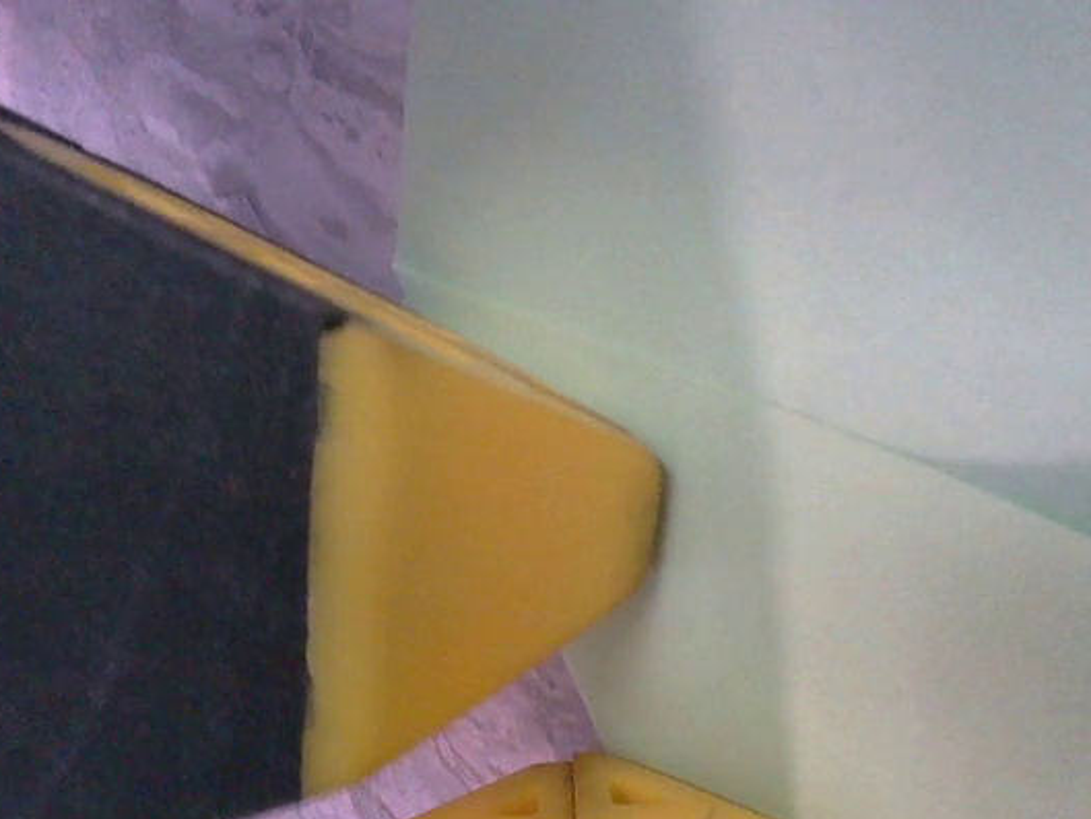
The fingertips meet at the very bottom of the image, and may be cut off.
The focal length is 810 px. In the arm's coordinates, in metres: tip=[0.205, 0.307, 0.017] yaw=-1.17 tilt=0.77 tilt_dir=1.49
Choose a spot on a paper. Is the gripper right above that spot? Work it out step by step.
Paper: pixel (894, 310)
Spot straight below the gripper: (591, 790)
Error right in the picture ≈ 0.034 m
Error up in the picture ≈ 0.053 m
Picture right, in the arm's axes = (cos(yaw), sin(yaw)) = (cos(-1.17), sin(-1.17)) = (0.390, -0.921)
Picture up, in the arm's axes = (-sin(yaw), cos(yaw)) = (0.921, 0.390)
Move = error right × picture right + error up × picture up = 0.034 × (0.390, -0.921) + 0.053 × (0.921, 0.390) = (0.062, -0.011) m
Goal = tip + move = (0.205, 0.307) + (0.062, -0.011) = (0.267, 0.296) m
Length of the move = √(0.062² + (-0.011)²) = 0.063 m
Lined up (within 0.02 m)? 0.063 ≥ 0.02, so no
